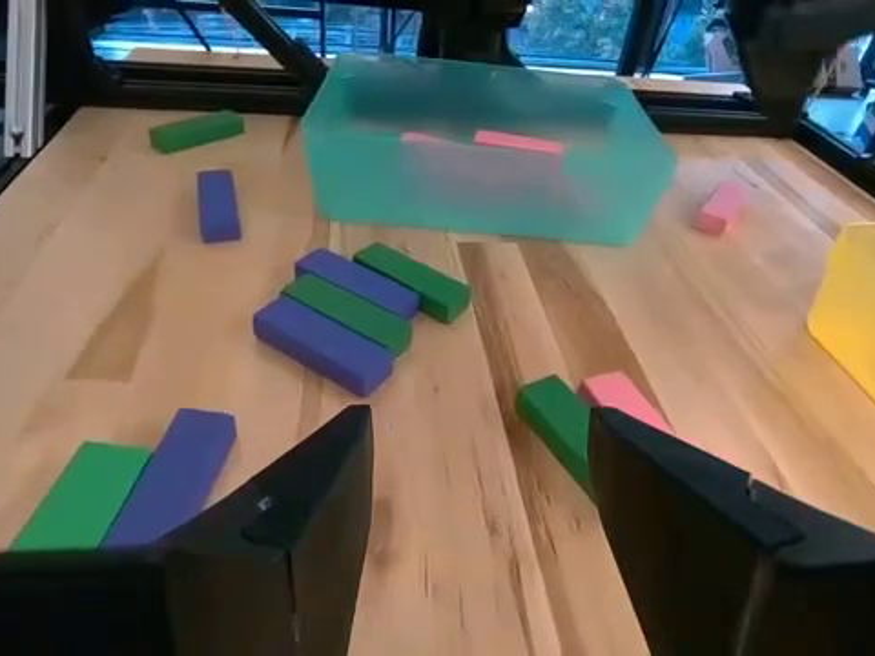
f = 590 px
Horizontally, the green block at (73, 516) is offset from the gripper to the left.
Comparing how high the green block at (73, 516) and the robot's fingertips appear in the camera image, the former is lower.
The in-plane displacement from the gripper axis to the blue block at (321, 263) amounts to 3.2 inches to the left and 1.3 inches down.
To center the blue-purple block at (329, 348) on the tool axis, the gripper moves 2.6 inches to the left and 2.3 inches down.
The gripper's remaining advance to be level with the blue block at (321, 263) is 9.8 inches.
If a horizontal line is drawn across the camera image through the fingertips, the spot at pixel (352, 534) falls below it.
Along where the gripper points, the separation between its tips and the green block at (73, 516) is 3.2 inches.
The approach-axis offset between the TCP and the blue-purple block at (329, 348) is 7.1 inches.
